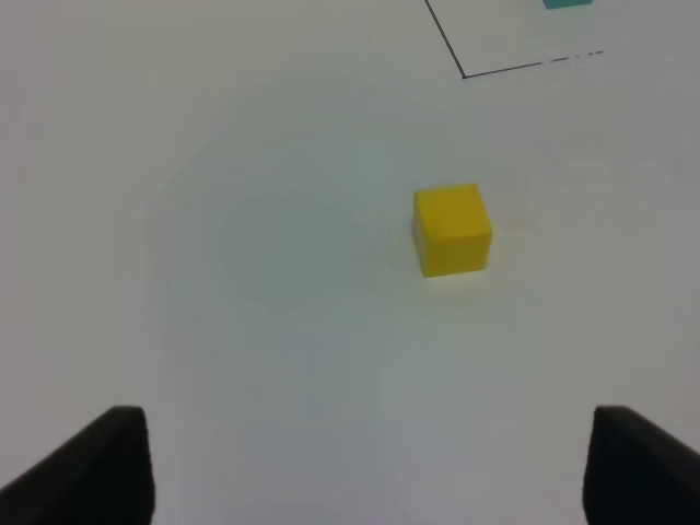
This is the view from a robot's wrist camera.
The width across the yellow cube works out to 48 millimeters.
The yellow cube is at a depth of 398 millimeters.
